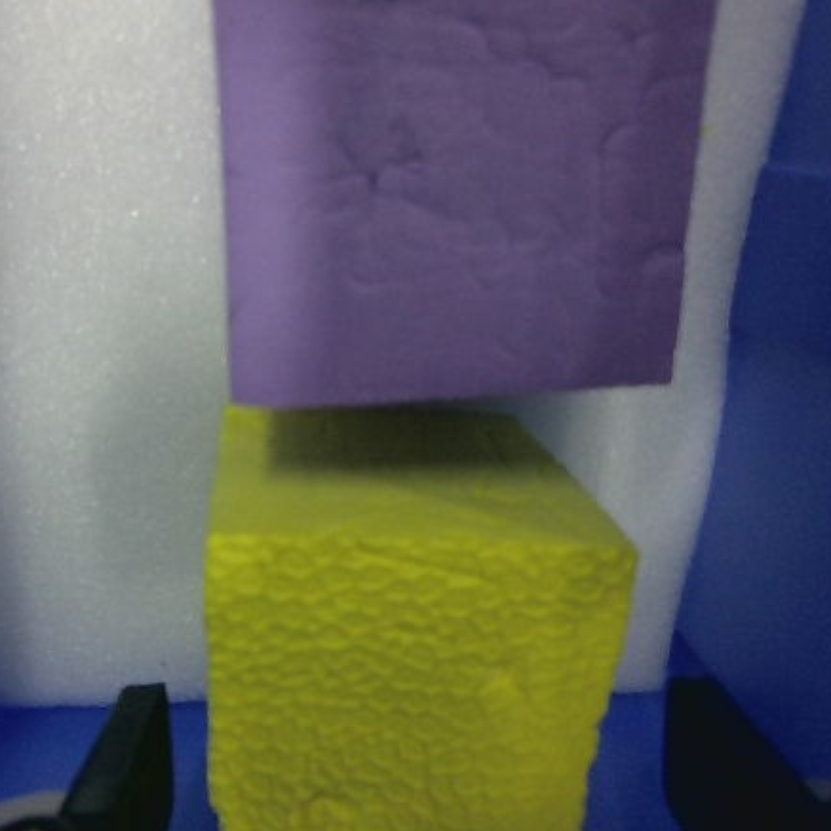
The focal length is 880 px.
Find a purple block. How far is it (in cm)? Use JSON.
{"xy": [463, 111], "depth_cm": 11.0}
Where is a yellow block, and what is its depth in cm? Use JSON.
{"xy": [421, 582], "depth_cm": 11.9}
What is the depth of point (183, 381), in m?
0.18
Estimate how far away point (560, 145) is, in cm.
11.2
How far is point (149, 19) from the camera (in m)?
0.16
